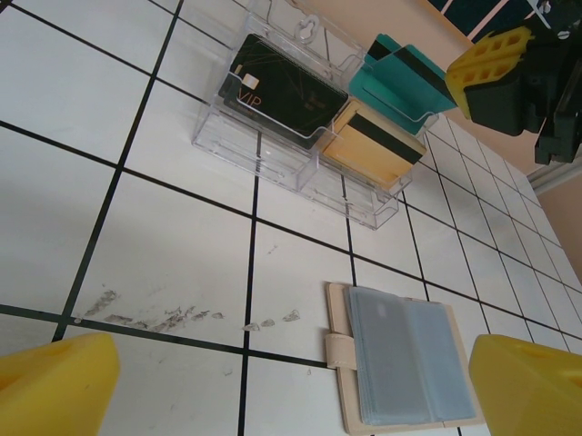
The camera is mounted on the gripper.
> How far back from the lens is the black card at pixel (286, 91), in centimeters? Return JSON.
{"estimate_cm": 28}
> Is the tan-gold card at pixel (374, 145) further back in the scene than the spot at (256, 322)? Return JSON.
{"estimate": true}
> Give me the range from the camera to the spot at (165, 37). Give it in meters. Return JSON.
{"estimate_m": 0.32}
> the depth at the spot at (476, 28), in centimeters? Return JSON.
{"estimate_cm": 58}
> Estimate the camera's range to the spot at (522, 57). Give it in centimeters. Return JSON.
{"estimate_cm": 23}
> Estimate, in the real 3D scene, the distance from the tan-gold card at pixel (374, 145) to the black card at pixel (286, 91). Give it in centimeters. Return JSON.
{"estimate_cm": 10}
